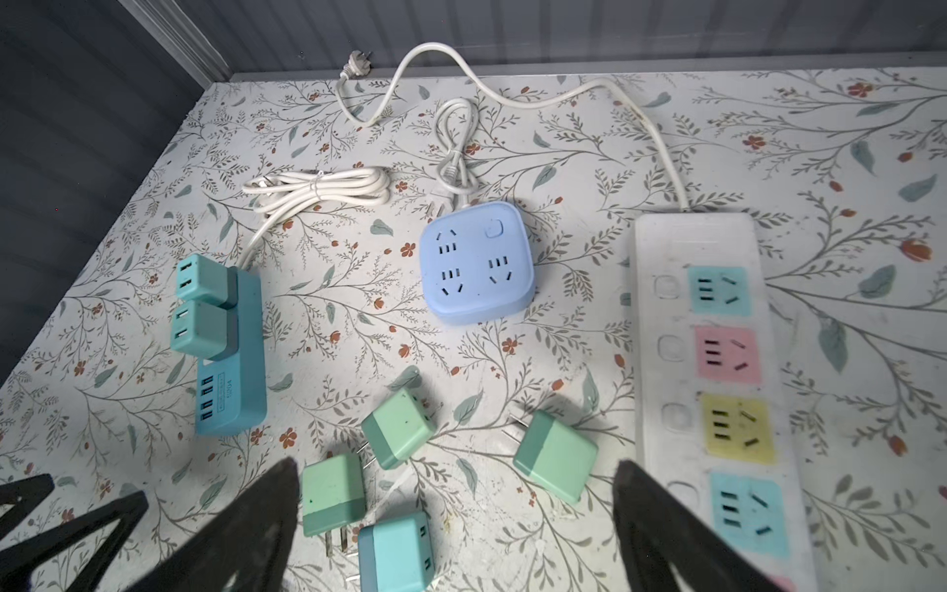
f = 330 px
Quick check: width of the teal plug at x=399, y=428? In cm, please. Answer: approx. 4.8 centimeters
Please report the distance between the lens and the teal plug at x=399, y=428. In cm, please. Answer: approx. 25.7 centimeters
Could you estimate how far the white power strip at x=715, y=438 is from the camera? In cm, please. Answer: approx. 20.0 centimeters
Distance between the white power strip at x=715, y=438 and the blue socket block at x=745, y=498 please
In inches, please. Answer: approx. 1.2 inches
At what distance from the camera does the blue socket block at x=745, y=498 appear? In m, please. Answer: approx. 0.187 meters
